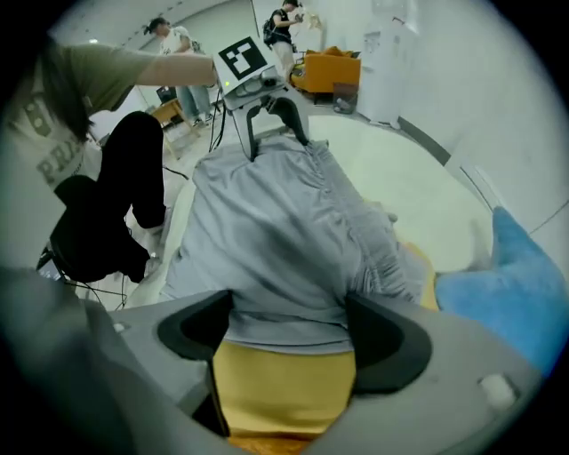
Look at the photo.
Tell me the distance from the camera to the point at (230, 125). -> 106.0 cm.
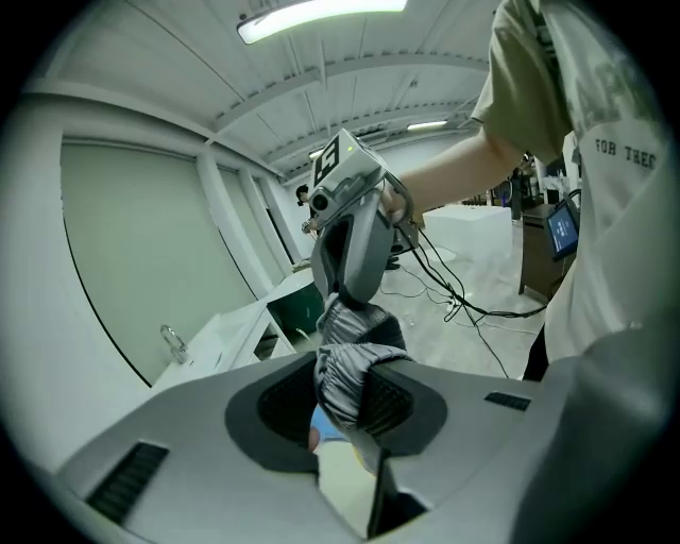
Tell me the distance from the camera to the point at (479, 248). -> 161.3 cm.
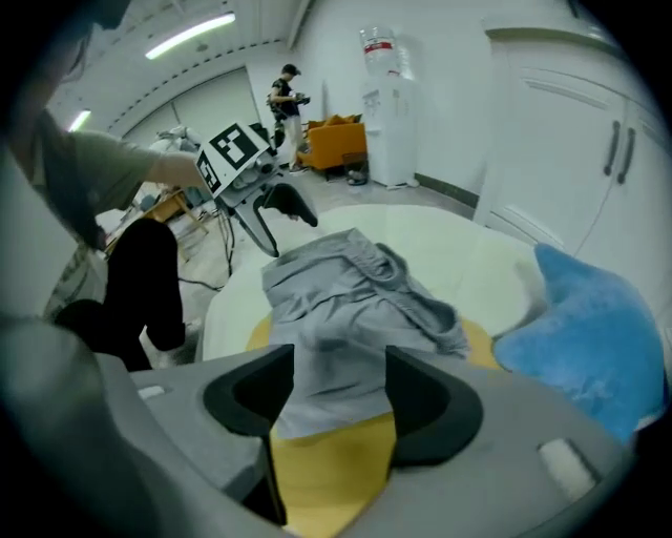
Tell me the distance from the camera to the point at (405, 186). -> 114.3 cm.
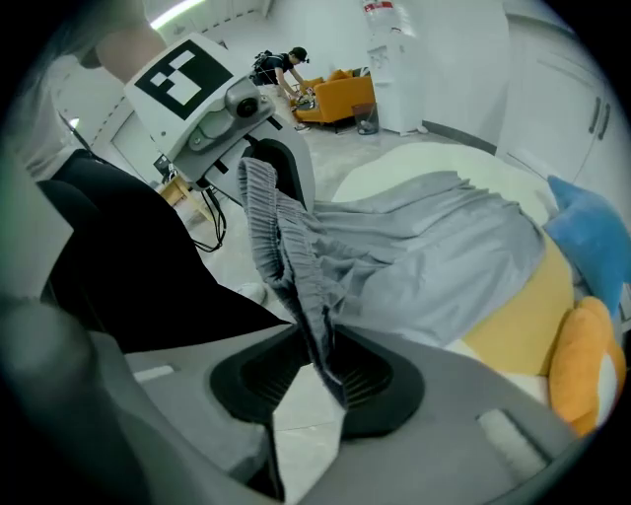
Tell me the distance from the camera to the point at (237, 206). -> 103.1 cm.
